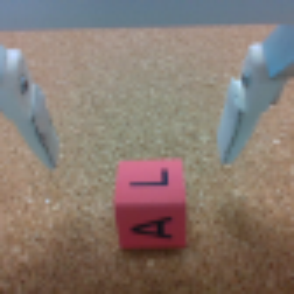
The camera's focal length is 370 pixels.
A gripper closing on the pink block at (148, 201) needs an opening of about 1.3 inches.
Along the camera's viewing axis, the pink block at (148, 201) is 7.0 inches out.
